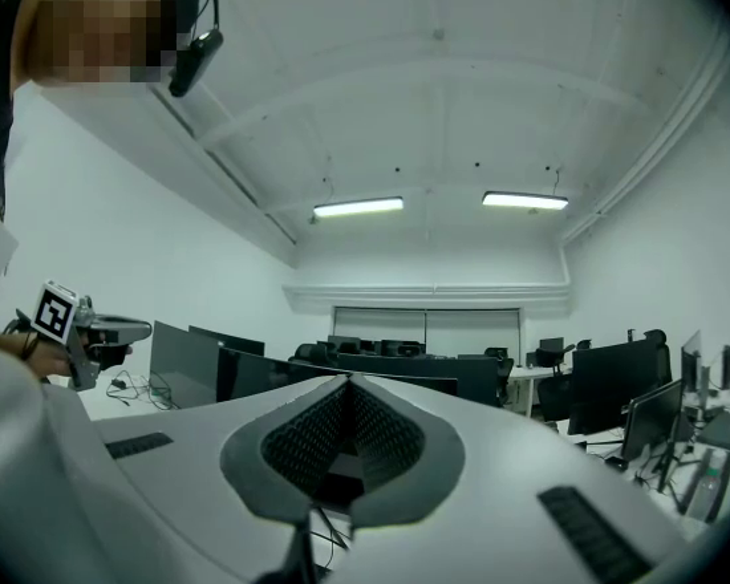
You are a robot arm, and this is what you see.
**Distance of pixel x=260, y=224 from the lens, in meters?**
The distance from the camera to pixel x=260, y=224 is 3.165 meters.

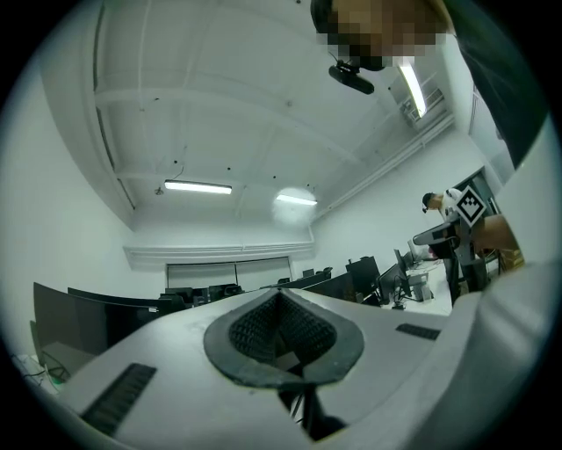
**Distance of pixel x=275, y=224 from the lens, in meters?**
The distance from the camera to pixel x=275, y=224 is 4.195 meters.

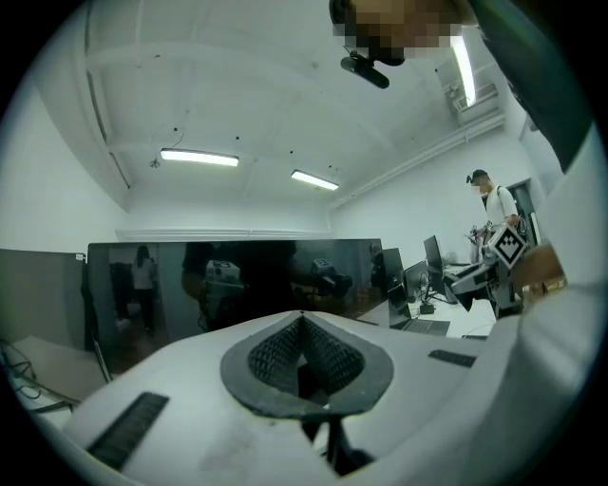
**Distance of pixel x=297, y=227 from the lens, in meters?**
The distance from the camera to pixel x=297, y=227 is 3.973 meters.

